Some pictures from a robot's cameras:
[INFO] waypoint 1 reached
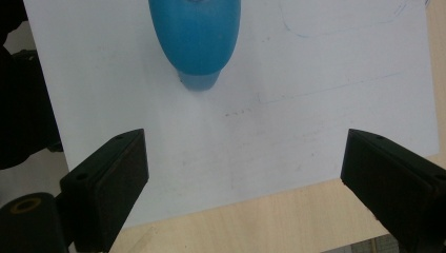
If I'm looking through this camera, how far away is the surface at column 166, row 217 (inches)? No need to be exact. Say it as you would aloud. Twelve inches.
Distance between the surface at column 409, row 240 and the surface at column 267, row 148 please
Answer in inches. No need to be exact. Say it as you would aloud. Nine inches.
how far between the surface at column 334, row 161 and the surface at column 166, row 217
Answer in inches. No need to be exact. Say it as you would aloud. Nine inches.
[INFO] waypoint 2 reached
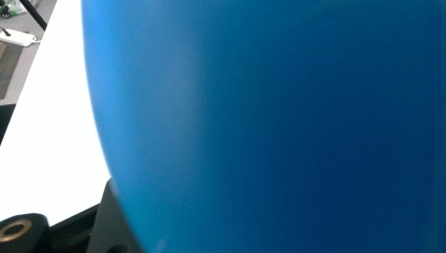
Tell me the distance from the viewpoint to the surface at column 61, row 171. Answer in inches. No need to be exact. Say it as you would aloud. Seven inches.
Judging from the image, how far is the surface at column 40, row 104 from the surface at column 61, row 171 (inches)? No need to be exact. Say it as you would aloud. Three inches.
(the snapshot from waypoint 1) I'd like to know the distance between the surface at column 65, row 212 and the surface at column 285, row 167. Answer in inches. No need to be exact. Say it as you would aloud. Eleven inches.
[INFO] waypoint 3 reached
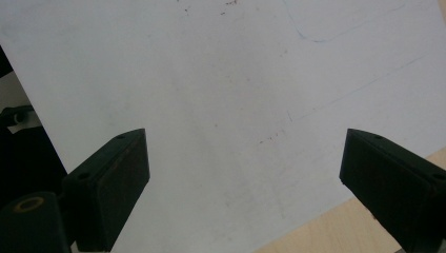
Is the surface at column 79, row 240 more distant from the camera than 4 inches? No.
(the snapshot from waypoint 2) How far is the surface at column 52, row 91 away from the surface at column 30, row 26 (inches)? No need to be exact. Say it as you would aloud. Seventy-one inches.
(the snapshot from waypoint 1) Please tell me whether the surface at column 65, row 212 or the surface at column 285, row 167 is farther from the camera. The surface at column 285, row 167.
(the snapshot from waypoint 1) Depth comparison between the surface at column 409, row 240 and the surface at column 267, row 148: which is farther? The surface at column 267, row 148.
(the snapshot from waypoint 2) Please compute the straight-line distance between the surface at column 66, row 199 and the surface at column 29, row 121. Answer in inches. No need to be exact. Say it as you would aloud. Four inches.
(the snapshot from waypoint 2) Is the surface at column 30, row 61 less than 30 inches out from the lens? No.
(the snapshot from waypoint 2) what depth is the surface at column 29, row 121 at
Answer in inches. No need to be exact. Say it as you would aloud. Eight inches.
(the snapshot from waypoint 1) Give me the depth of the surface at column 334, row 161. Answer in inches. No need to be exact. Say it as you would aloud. Twelve inches.
